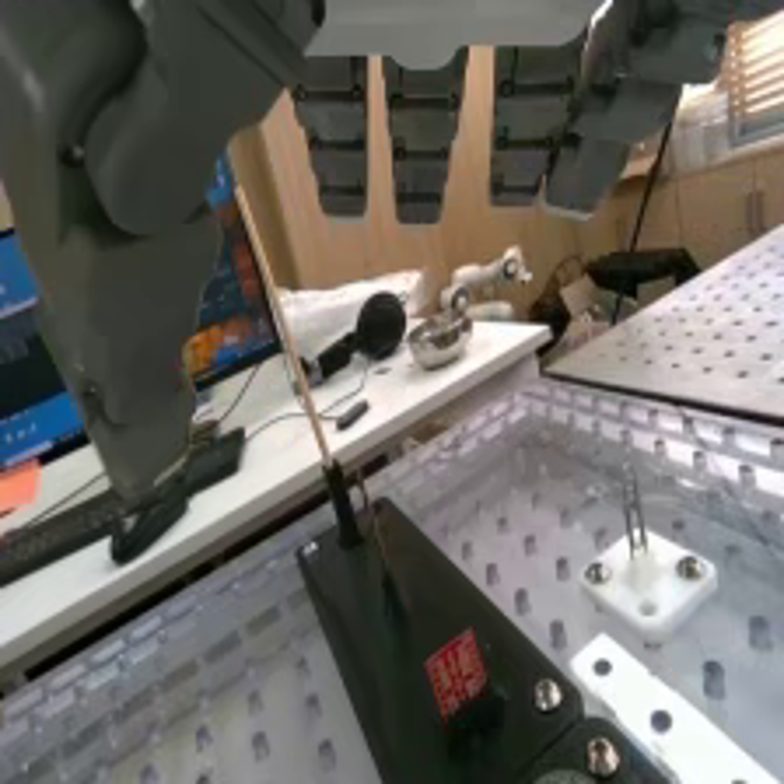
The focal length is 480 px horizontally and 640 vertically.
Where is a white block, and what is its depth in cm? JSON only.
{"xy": [652, 600], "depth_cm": 18.7}
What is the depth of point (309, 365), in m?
1.094
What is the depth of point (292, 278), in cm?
259.6
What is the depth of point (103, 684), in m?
0.290
